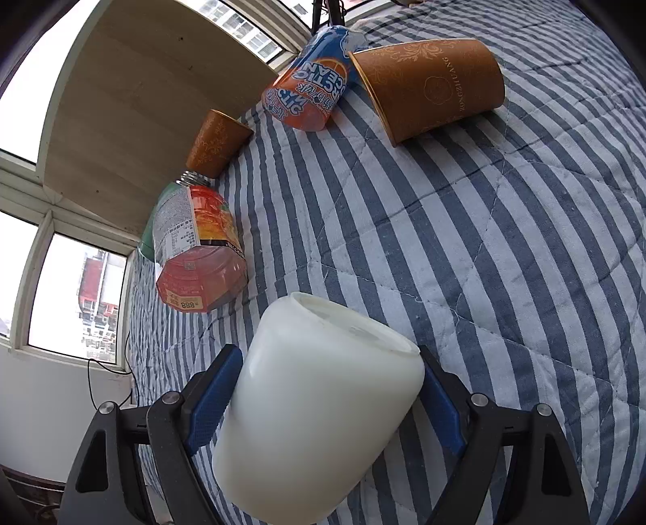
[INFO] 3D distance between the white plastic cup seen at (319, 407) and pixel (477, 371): 80 mm.
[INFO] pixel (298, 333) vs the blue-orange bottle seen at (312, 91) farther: The blue-orange bottle seen at (312, 91).
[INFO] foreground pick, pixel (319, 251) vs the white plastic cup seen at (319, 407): The white plastic cup seen at (319, 407).
